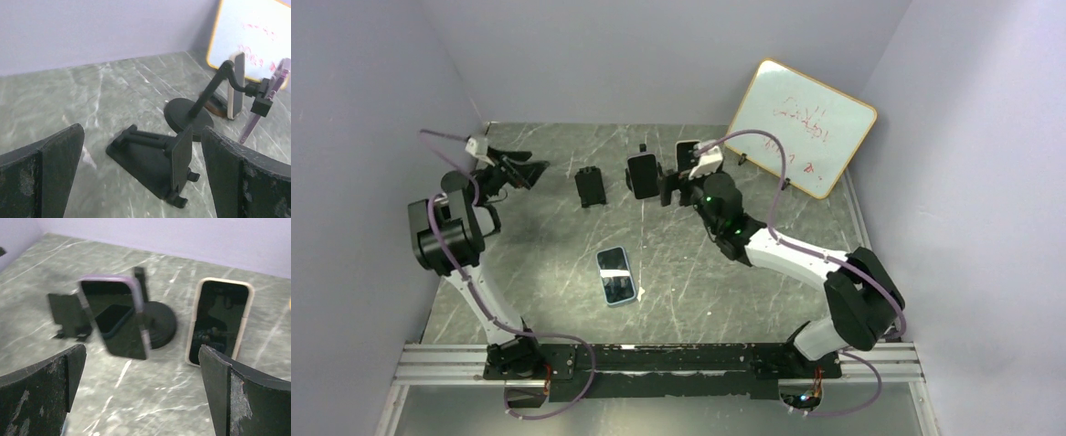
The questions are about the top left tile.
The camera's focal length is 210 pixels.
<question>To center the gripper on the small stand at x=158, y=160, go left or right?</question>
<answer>right</answer>
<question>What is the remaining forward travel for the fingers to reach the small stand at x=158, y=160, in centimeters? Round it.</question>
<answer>6</answer>
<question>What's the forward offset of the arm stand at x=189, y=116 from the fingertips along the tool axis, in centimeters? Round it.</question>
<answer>17</answer>
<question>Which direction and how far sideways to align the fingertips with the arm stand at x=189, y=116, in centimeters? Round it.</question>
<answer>right by 9</answer>
